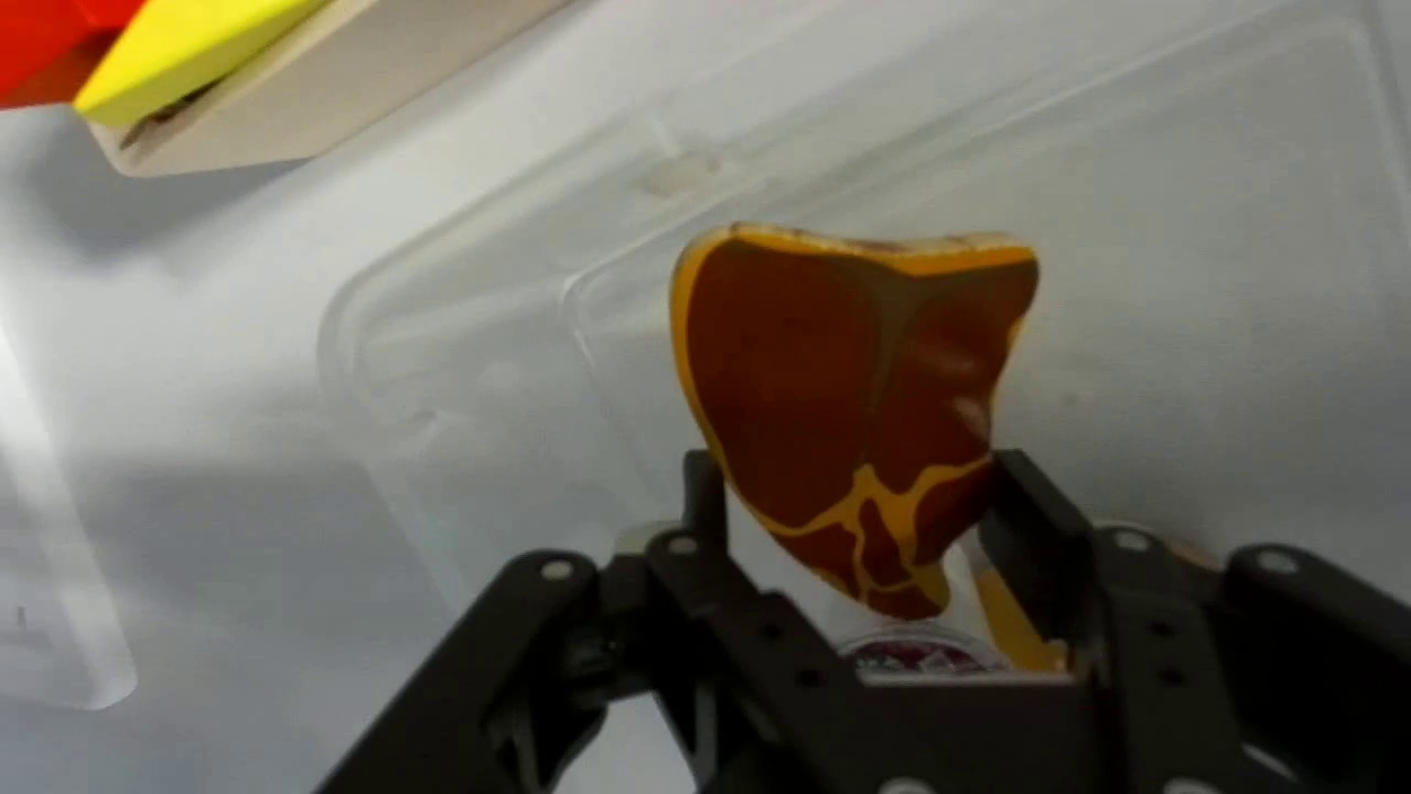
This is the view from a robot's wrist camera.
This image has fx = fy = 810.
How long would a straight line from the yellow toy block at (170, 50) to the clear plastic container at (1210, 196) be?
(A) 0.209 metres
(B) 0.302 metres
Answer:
A
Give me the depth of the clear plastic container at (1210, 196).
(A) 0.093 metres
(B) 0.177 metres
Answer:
B
